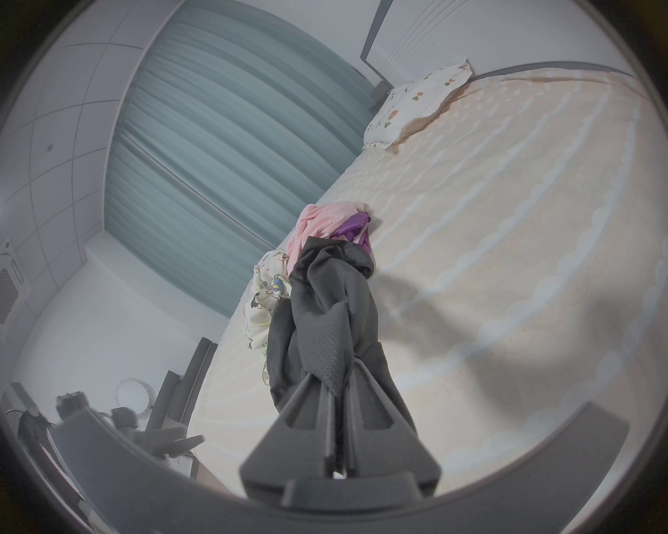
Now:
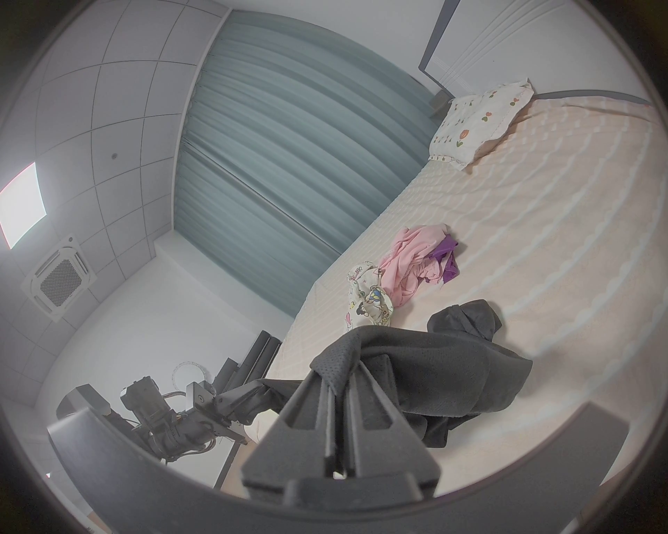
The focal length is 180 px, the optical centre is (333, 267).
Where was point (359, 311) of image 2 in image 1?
[253, 303]
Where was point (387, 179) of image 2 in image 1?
[322, 170]
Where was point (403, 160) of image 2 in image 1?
[339, 151]
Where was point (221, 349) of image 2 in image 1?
[162, 362]
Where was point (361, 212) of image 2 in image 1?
[295, 205]
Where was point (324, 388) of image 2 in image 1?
on the gripper
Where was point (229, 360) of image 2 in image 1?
[170, 372]
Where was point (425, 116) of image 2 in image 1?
[364, 108]
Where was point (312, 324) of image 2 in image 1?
[241, 325]
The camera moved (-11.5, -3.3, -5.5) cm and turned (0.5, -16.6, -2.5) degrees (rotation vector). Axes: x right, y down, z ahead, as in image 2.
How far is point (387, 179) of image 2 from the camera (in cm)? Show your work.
Same point in image 1: (322, 170)
Lens distortion: too large to triangulate
Depth by eye ≈ 145.2 cm
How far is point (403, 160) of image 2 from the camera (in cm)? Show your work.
Same point in image 1: (339, 151)
Lens distortion: too large to triangulate
Depth by eye ≈ 132.1 cm
